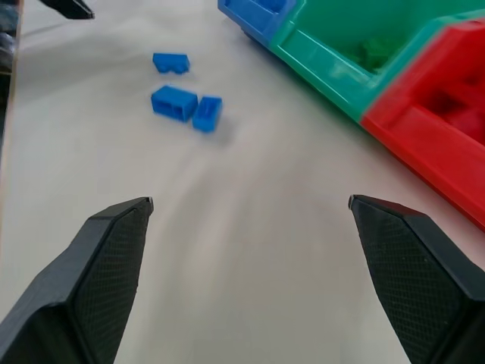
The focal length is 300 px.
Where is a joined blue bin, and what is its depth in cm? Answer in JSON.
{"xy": [260, 18], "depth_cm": 27.3}
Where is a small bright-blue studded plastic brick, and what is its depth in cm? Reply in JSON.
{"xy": [174, 102], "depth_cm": 21.6}
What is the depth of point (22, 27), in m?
0.346
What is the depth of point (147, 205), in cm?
9.9
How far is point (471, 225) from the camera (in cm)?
15.9
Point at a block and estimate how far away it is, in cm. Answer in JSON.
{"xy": [206, 117], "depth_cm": 21.0}
